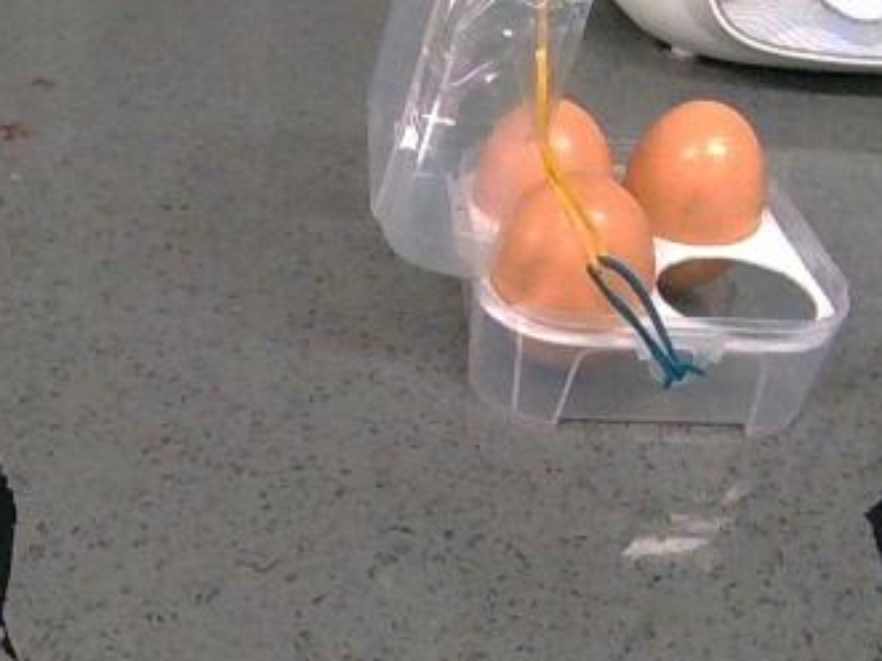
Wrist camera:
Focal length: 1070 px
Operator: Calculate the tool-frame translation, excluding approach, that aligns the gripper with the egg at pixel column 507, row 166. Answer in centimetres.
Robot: Go 3.4 cm right and 4.9 cm down.
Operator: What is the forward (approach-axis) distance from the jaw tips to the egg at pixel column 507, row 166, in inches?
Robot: That'd be 7.2 in.
